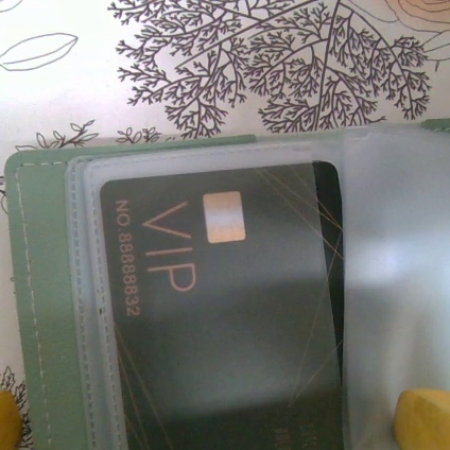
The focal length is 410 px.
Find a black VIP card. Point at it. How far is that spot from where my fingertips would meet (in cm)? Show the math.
Where the fingertips would meet: pixel (221, 406), depth ~ 9.4 cm
Black VIP card: pixel (221, 259), depth ~ 9.1 cm
Ahead = object depth - fingertip depth = 9.1 - 9.4 = -0.3 cm
Right of the fingertips ~ 0.0 cm
Down from the fingertips ~ -3.3 cm
Distance = sqrt(ahead**2 + right**2 + down**2) = sqrt((-0.3)**2 + 0.0**2 + (-3.3)**2) = 3.3 cm
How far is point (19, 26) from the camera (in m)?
0.105
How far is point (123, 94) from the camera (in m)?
0.105
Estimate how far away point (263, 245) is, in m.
0.092
